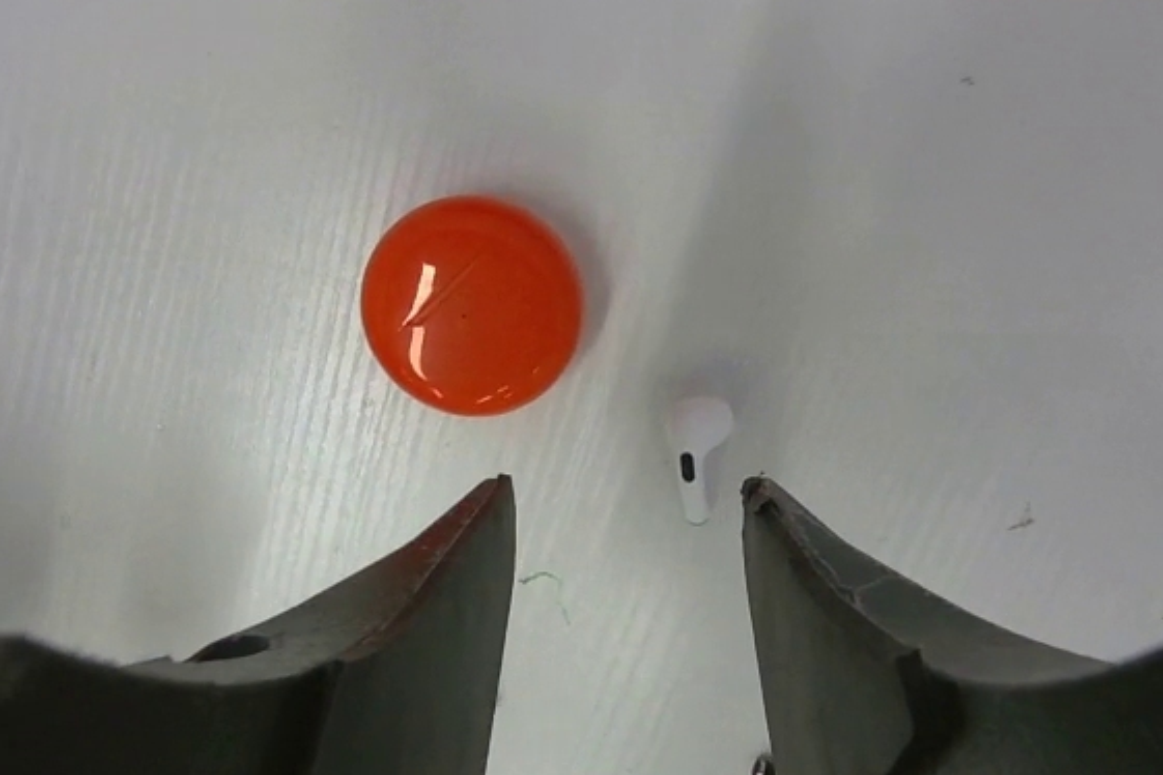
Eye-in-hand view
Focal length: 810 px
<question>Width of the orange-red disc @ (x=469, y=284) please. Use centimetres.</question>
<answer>About 4.8 centimetres.</answer>
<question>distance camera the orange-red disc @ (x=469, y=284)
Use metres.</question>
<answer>About 0.172 metres.</answer>
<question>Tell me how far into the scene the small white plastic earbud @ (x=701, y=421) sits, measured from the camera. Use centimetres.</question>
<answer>About 19.8 centimetres.</answer>
